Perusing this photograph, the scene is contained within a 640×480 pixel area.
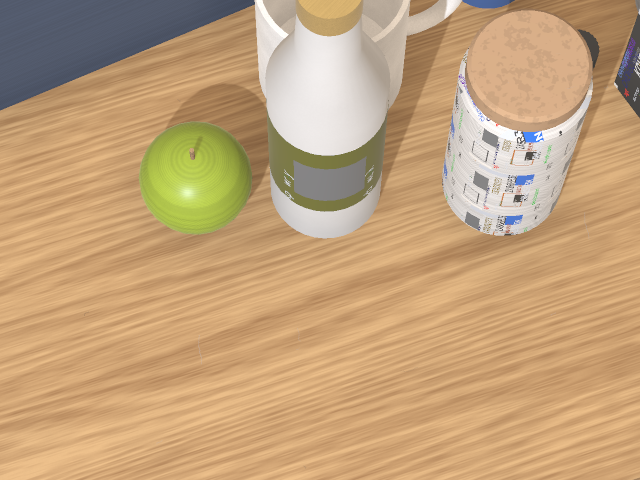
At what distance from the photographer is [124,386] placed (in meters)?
1.020

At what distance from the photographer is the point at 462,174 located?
0.996 m

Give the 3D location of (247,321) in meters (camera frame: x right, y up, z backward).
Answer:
(-0.039, -0.043, -1.033)

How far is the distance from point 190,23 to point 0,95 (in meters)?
0.113

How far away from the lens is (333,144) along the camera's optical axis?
92.9 cm

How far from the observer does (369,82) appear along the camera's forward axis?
35.70 inches

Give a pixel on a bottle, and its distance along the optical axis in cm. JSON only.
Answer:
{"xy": [326, 120], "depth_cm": 91.2}

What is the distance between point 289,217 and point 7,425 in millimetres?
184

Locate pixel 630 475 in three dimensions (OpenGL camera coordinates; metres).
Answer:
(0.161, -0.122, -1.005)

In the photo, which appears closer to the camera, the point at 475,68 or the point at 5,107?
the point at 475,68

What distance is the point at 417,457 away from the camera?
1.007 meters

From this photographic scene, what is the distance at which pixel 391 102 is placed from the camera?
1072 millimetres

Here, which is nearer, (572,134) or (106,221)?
(572,134)

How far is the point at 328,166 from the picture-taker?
95.4 cm

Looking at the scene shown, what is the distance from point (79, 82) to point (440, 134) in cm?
20.3

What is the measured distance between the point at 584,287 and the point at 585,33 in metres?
0.144

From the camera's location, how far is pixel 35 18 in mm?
1001

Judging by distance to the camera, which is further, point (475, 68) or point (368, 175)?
point (368, 175)
